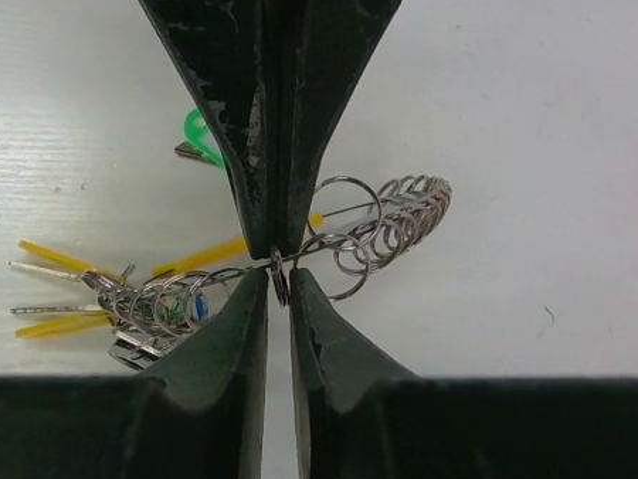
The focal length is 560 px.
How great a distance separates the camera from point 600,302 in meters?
0.316

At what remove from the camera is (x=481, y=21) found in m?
0.319

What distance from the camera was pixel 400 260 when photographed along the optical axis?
276 millimetres

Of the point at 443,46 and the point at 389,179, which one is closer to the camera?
the point at 389,179

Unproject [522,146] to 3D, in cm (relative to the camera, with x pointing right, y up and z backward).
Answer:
(11.4, 5.2, -31.5)

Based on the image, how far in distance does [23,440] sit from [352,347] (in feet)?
0.215

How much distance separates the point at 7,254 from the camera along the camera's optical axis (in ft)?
0.705

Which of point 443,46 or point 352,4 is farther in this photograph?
point 443,46

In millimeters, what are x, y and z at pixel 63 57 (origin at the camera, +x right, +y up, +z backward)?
(-113, 80, -233)

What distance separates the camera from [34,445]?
30 millimetres

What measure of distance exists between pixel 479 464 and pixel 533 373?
0.941ft

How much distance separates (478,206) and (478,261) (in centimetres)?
3.0

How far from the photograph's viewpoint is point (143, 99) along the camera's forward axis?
243 millimetres

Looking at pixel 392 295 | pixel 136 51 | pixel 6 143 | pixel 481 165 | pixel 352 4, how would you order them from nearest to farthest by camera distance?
pixel 352 4, pixel 6 143, pixel 136 51, pixel 392 295, pixel 481 165

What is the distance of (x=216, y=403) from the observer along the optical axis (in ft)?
0.196

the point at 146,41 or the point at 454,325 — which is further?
the point at 454,325

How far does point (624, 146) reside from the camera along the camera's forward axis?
13.47 inches

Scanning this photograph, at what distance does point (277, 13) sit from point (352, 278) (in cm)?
19.0

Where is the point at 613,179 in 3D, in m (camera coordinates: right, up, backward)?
(0.174, 0.036, -0.335)

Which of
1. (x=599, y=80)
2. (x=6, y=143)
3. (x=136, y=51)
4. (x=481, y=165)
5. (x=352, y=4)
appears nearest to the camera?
(x=352, y=4)

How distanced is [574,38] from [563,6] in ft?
0.073

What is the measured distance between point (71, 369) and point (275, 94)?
0.559ft

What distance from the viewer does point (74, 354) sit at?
218 millimetres
